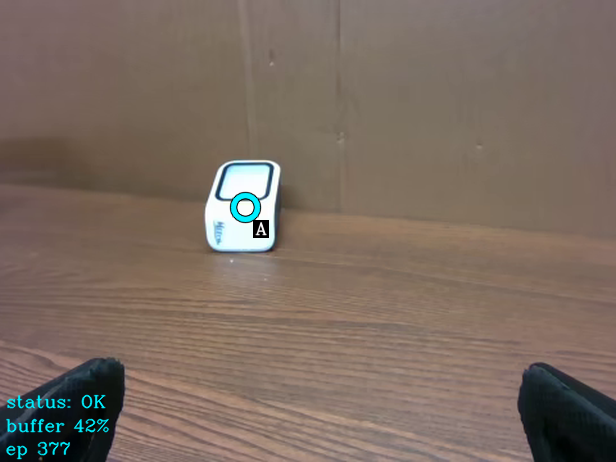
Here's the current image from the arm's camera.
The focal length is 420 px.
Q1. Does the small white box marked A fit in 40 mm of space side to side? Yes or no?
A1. No.

